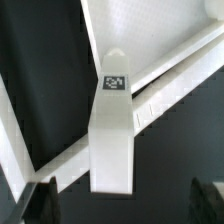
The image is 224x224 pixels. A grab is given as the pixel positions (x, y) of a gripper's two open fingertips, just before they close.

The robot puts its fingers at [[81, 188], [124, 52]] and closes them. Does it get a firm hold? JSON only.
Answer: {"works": true}

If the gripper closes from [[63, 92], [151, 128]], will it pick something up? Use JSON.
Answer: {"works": true}

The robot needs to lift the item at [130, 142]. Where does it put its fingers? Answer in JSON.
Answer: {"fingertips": [[73, 152], [144, 97]]}

